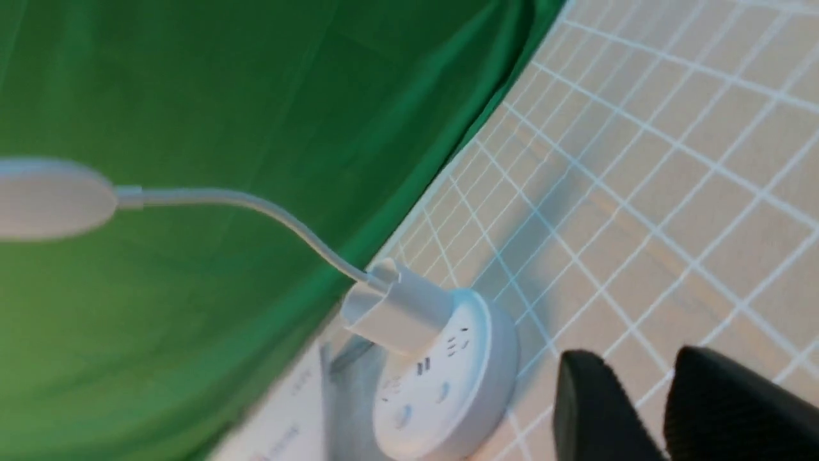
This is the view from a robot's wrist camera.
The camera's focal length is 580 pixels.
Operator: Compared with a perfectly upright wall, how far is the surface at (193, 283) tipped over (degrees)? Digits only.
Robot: 0
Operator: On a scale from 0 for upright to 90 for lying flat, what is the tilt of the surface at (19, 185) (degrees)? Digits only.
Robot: 16
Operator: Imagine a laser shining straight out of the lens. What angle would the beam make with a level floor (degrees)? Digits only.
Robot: 23
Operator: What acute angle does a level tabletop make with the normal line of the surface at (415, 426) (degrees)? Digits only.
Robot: 86
